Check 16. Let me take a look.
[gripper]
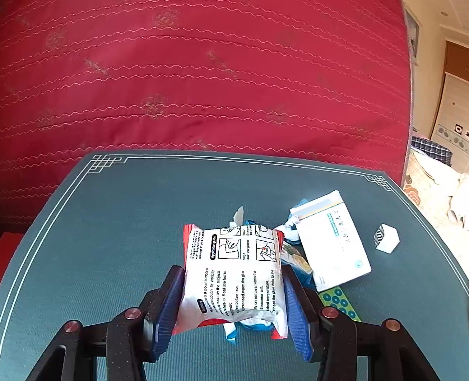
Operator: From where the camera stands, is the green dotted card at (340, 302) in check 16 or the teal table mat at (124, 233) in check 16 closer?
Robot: the green dotted card
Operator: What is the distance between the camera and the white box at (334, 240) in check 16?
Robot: roughly 21.8 cm
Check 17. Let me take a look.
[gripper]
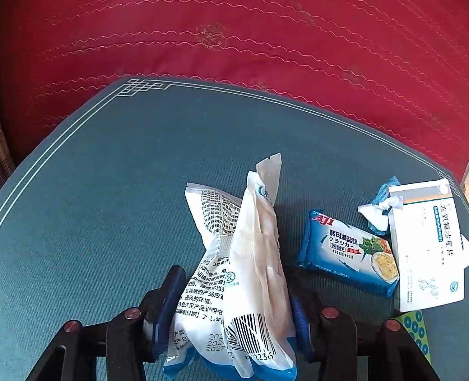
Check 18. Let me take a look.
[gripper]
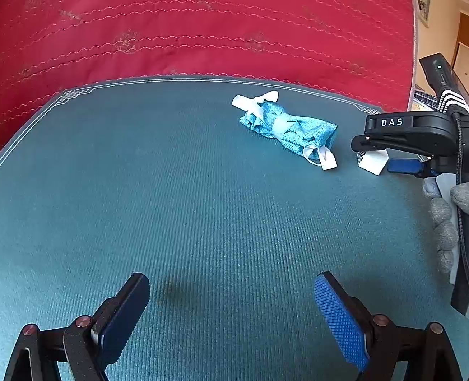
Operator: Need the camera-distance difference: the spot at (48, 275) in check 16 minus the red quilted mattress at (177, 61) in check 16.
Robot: roughly -28.5 cm
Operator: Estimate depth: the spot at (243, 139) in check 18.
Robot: roughly 24.8 cm
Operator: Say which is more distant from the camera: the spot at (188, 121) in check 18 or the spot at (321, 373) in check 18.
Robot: the spot at (188, 121) in check 18
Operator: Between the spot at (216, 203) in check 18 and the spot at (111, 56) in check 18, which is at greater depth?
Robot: the spot at (111, 56) in check 18
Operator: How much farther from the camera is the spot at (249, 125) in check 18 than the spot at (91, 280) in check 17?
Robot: 13.0 cm
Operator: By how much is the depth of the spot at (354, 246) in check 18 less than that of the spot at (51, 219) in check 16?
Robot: 8.3 cm
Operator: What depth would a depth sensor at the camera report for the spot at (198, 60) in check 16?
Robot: roughly 47.2 cm
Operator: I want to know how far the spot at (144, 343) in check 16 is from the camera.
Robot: roughly 6.0 cm
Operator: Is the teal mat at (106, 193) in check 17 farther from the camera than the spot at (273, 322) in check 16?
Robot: yes
